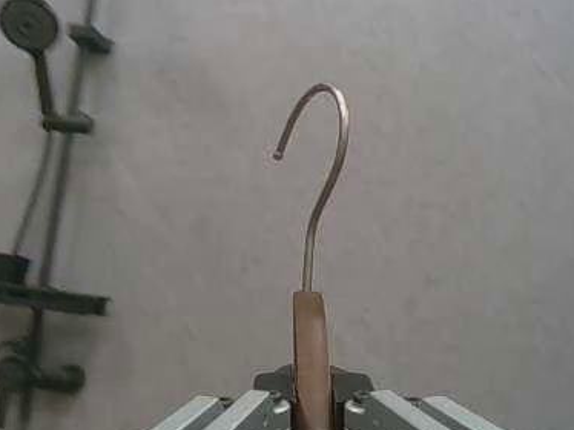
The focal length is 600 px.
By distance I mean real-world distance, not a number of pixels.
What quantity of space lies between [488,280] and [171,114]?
2.460ft

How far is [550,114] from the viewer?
123.1 cm

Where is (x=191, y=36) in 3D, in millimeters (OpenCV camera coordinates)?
(-210, -392, 1342)

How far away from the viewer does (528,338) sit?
1171 millimetres

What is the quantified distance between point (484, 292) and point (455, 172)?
0.248 m

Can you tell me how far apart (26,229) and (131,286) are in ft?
0.880

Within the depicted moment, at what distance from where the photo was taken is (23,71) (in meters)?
1.374

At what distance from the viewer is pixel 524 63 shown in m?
1.252

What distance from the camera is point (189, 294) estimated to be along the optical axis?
1.257 metres

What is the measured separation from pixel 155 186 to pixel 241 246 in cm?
23.0

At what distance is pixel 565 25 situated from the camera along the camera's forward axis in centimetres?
125.5

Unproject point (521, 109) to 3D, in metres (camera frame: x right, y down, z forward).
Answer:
(0.475, -0.213, 1.238)

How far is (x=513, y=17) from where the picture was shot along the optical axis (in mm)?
1269

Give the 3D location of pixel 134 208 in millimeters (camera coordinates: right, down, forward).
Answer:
(-328, -14, 1298)

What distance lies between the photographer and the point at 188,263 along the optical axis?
49.88 inches

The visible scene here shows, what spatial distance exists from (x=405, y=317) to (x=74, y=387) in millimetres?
700

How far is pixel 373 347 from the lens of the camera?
3.937 ft

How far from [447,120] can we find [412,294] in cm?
36.4
